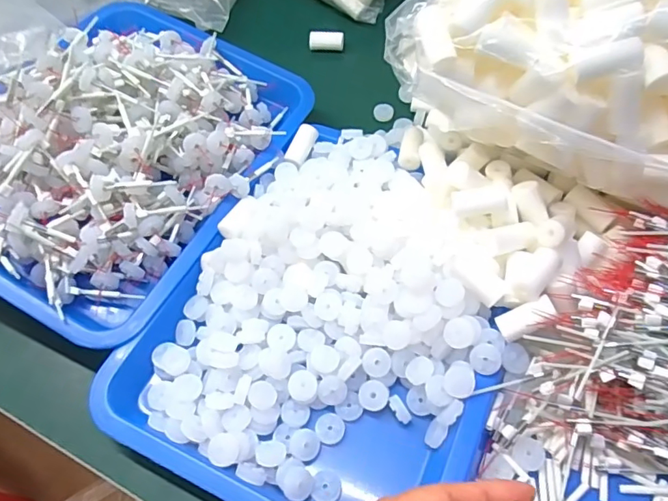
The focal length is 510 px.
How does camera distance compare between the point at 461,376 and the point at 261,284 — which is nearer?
the point at 461,376

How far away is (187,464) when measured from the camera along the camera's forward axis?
0.34 m

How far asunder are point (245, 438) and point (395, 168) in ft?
0.84

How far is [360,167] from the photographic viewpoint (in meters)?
0.46

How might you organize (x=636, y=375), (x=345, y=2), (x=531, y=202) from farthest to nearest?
(x=345, y=2) → (x=531, y=202) → (x=636, y=375)

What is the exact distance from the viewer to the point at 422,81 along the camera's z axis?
14.60 inches

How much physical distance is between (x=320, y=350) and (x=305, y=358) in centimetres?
1.4

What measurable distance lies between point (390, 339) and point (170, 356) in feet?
0.55

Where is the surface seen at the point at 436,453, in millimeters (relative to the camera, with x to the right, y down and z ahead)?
(70, 139, 347)

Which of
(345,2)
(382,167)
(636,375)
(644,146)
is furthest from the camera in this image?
(345,2)

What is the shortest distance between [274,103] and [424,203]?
0.692 feet

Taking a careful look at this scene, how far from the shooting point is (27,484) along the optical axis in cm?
114.4

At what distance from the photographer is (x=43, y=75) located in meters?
0.43

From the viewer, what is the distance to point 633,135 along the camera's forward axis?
13.66 inches

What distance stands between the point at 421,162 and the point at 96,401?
31.9cm

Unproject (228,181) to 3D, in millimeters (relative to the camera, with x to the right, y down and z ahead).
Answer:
(-90, -59, 436)

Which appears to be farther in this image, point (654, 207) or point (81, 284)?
point (81, 284)

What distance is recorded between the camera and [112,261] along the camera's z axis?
419 mm

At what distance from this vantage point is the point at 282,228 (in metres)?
0.41

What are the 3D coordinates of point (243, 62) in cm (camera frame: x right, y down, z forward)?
(-9.5, -19.8, 53.4)

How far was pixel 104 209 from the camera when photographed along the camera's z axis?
1.364ft

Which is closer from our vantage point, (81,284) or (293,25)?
(81,284)

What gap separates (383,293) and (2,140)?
33.1 centimetres
